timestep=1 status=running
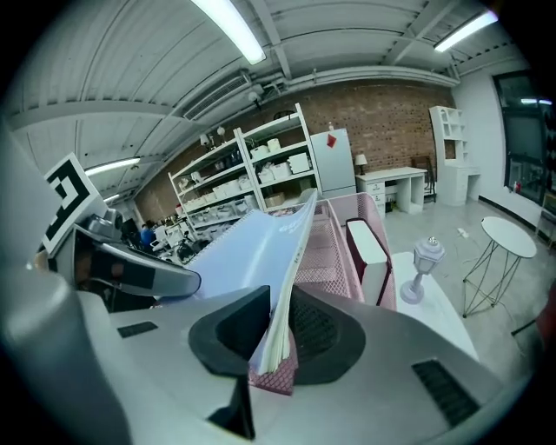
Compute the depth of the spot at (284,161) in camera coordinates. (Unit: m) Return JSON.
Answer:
{"value_m": 2.29}
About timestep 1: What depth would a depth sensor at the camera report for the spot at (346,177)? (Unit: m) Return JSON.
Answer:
{"value_m": 1.75}
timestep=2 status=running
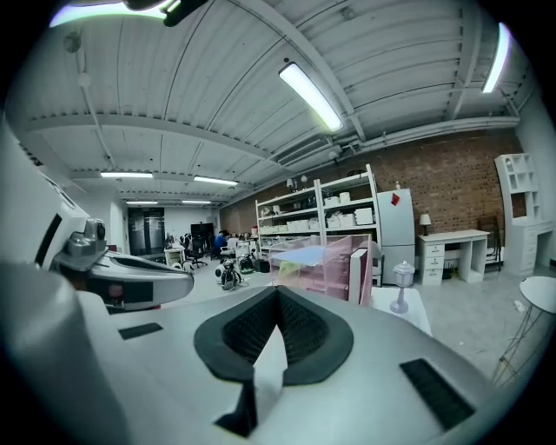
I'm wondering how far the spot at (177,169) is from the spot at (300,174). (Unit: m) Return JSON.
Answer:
{"value_m": 3.42}
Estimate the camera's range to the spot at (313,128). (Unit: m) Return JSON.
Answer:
{"value_m": 2.14}
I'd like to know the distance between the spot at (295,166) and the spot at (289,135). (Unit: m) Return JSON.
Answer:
{"value_m": 0.89}
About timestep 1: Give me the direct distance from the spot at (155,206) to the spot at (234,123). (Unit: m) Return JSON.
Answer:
{"value_m": 4.47}
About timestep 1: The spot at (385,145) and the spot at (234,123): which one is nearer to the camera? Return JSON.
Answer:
{"value": "spot at (385,145)"}
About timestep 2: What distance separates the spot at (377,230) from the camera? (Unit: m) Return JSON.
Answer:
{"value_m": 1.74}
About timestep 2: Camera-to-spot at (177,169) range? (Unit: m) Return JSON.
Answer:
{"value_m": 2.96}
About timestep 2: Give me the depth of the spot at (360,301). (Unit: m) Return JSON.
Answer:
{"value_m": 0.40}
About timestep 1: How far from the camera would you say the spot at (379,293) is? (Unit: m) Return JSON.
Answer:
{"value_m": 0.19}
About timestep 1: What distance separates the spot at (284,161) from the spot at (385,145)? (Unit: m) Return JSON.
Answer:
{"value_m": 1.94}
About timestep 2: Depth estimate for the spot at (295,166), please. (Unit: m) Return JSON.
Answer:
{"value_m": 3.13}
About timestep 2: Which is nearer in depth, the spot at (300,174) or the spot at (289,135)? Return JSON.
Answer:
{"value": "spot at (289,135)"}
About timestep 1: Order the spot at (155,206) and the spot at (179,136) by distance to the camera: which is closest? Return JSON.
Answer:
{"value": "spot at (179,136)"}
